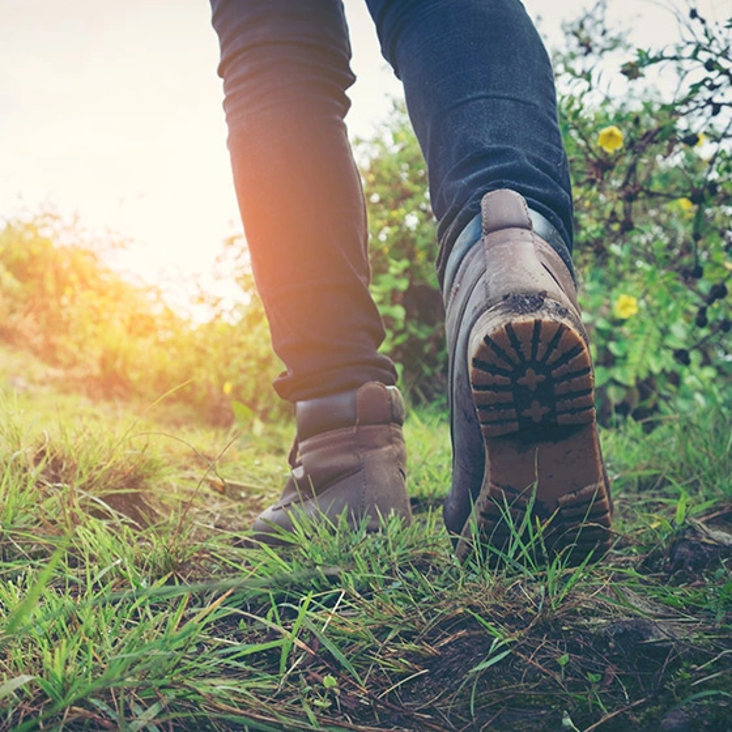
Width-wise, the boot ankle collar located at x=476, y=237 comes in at 98 mm.
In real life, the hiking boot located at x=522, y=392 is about 290 mm long.
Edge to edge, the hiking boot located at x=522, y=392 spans 113 mm.
